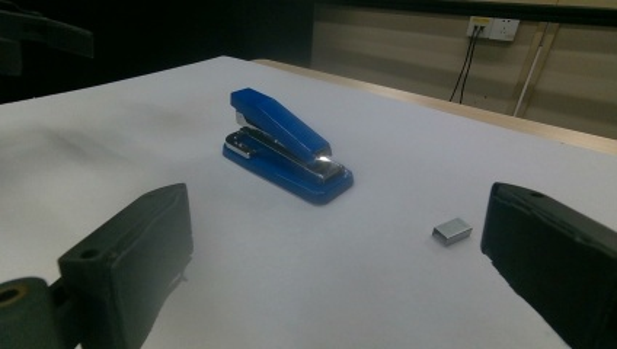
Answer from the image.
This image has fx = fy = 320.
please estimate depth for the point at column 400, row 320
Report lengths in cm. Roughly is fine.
17
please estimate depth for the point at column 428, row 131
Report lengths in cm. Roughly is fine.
36
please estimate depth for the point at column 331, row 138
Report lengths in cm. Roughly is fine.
35
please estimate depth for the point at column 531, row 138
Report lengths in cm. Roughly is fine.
35
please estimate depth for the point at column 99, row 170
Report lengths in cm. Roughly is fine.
29
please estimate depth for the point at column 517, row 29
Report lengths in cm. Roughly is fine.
119
